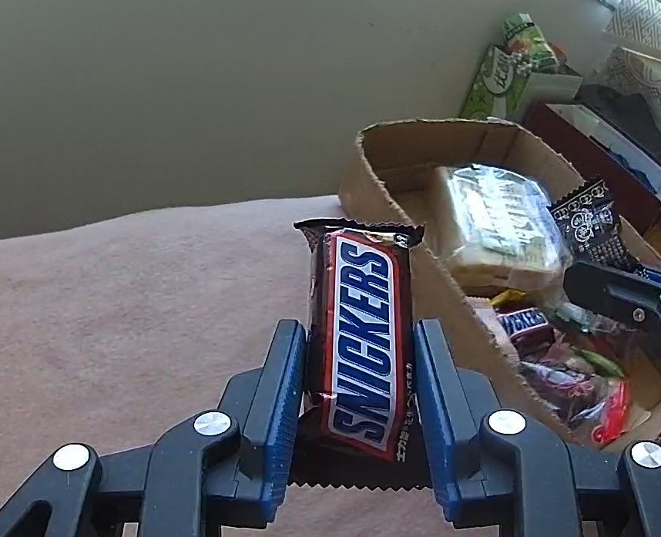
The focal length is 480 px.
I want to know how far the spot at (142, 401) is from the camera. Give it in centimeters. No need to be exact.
roughly 21 cm
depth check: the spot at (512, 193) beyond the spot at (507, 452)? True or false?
true
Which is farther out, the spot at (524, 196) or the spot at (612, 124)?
the spot at (612, 124)
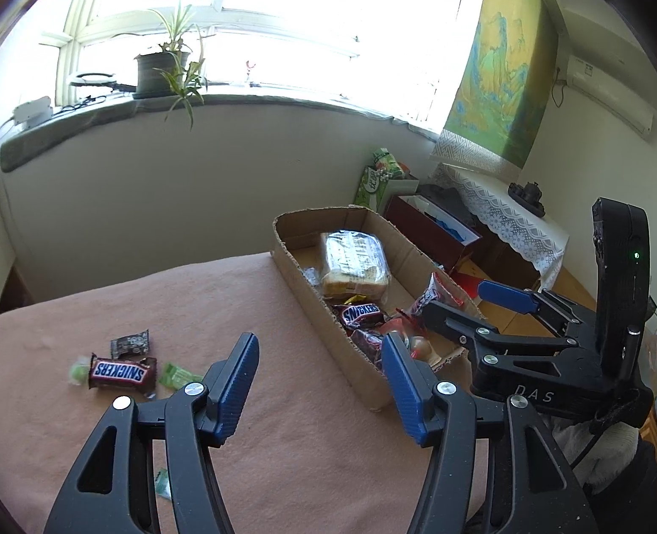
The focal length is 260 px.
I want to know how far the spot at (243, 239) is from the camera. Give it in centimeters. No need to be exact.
roughly 78 cm
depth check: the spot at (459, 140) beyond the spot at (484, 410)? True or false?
true
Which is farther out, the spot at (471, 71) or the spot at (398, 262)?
the spot at (471, 71)
